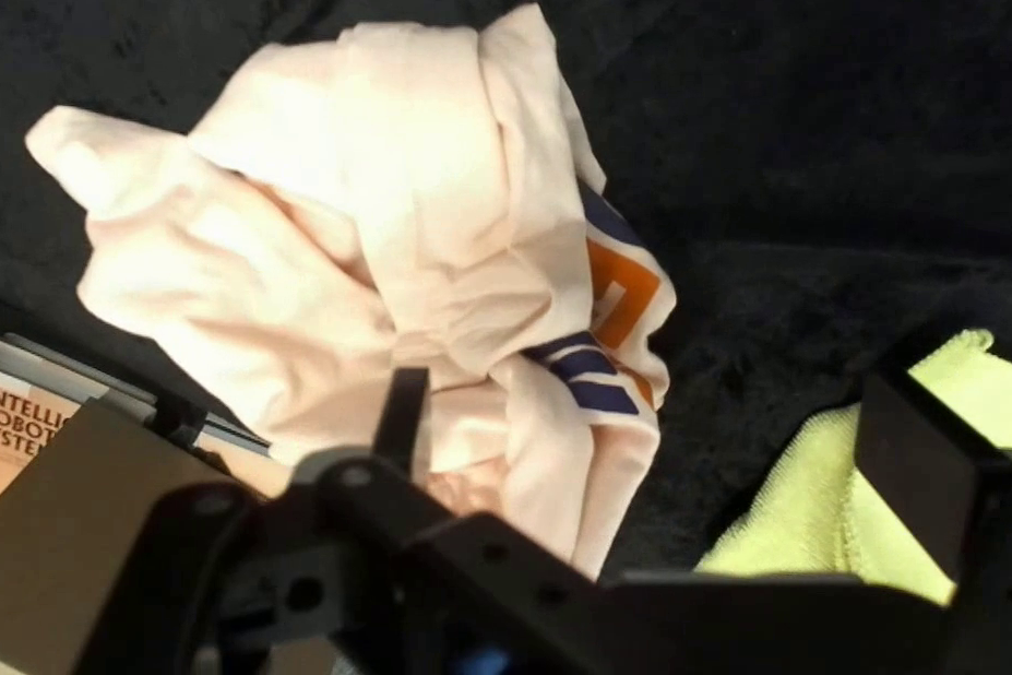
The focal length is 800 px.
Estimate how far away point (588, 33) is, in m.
0.265
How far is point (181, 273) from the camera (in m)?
0.280
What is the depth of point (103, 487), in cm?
74.2
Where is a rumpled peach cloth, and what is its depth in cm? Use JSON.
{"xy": [373, 248], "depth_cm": 26.3}
